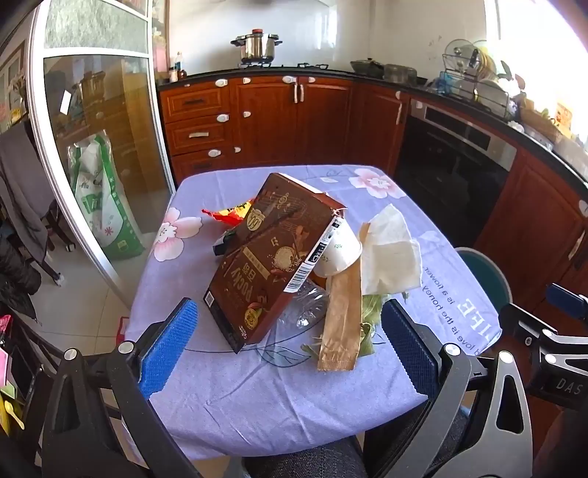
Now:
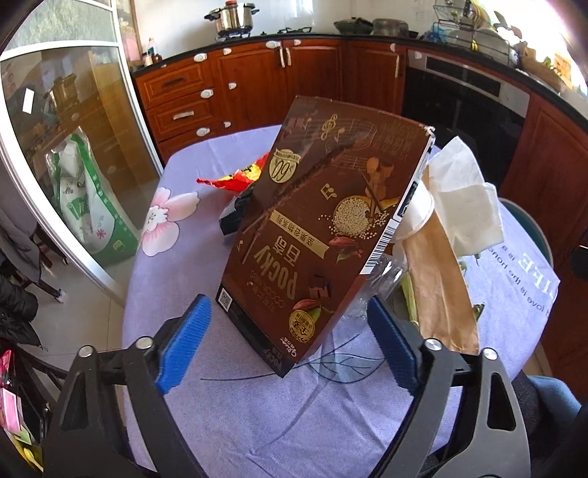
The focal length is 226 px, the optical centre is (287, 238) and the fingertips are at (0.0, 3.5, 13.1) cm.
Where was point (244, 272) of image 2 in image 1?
[223, 282]
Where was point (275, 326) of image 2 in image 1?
[236, 318]
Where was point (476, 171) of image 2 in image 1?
[405, 231]
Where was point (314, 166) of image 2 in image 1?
[270, 225]
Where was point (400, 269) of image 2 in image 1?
[320, 294]
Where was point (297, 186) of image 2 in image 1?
[259, 235]
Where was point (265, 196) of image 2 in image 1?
[242, 236]
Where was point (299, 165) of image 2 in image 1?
[263, 221]
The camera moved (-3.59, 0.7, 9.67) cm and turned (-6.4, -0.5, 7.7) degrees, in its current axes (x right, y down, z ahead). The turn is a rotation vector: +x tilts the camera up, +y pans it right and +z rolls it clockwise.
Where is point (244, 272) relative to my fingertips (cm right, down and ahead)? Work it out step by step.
Same point in image 1: (223, 282)
Lens distortion: too large to triangulate
Depth ≈ 17.5 cm
Right of the camera = (x − centre x) × depth ÷ focal length = (244 − 287) × 17.5 ÷ 226 = -3.3 cm
Down from the camera = (y − centre y) × depth ÷ focal length = (272 − 238) × 17.5 ÷ 226 = 2.6 cm
Offset = (right, down, depth) − fingertips = (-3.3, 2.6, 17.5) − (0.0, 3.5, 13.1) = (-3.3, -0.9, 4.4) cm
Between the fingers? no
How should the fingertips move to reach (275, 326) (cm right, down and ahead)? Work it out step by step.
Same point in image 1: (236, 318)
Lens distortion: too large to triangulate
Depth ≈ 15.4 cm
Right of the camera ≈ -0.9 cm
Down from the camera ≈ 6.3 cm
Offset = (right, down, depth) − fingertips = (-0.9, 6.3, 15.4) − (0.0, 3.5, 13.1) = (-0.9, 2.8, 2.3) cm
Between the fingers? no
